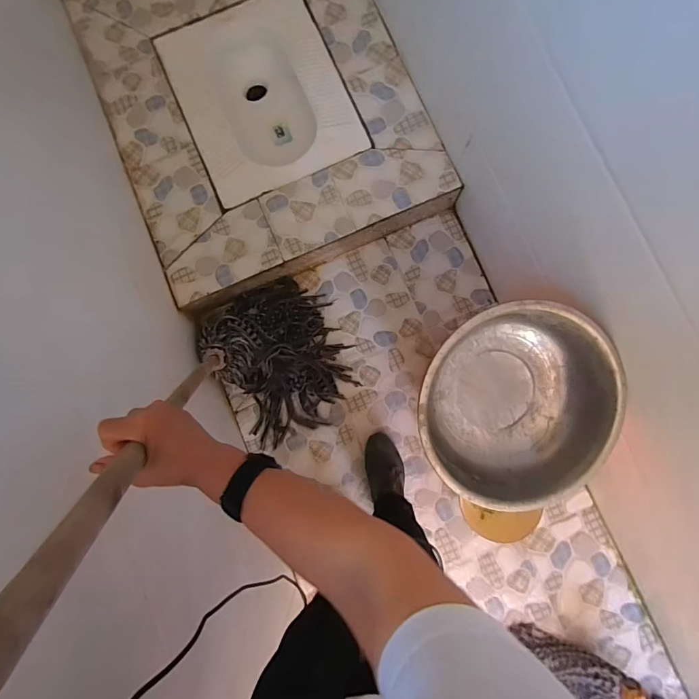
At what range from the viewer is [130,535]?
0.60 m

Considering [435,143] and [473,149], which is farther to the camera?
[435,143]

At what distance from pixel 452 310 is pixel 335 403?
0.41 m

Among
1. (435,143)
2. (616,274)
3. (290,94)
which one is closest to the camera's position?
(616,274)

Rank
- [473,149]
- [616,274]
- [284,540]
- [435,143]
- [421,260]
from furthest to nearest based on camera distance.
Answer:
[421,260] → [435,143] → [473,149] → [616,274] → [284,540]

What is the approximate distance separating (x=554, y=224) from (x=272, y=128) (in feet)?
2.86

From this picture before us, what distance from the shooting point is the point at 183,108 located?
1083mm

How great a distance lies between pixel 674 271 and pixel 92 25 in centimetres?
151.1

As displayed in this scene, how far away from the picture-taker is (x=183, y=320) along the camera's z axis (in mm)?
1051

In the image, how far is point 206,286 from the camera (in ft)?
3.46

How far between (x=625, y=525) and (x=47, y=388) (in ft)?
3.92

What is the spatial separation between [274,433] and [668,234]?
0.95 metres

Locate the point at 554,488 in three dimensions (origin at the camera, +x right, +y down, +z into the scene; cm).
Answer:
(38.8, 26.1, 79.7)

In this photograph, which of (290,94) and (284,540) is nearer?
(284,540)

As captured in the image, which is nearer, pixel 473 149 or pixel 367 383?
pixel 473 149

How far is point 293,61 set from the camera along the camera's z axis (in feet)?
3.49

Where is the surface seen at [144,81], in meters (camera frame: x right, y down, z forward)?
(-0.571, -0.745, 1.082)

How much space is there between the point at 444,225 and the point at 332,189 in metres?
0.33

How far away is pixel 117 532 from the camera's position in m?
0.58

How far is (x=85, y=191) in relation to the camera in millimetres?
818

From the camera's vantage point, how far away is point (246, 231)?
1.05 meters

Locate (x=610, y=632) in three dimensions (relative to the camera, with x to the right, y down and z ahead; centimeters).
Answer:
(63.6, 68.9, 105.2)

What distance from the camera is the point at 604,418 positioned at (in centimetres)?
76.3
